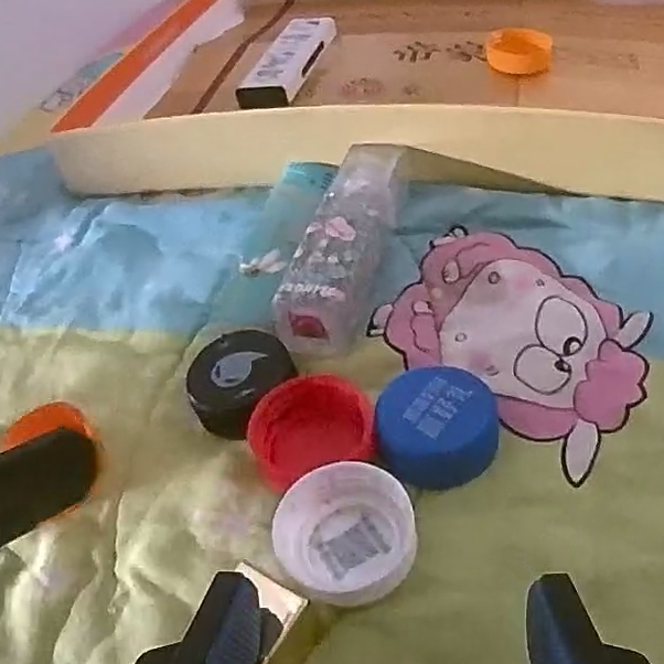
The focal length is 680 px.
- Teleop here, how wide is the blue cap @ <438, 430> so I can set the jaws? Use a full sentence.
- The estimated width of the blue cap @ <438, 430> is 28 mm.
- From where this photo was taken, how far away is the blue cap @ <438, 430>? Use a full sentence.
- The range from the camera to the blue cap @ <438, 430> is 155 mm.
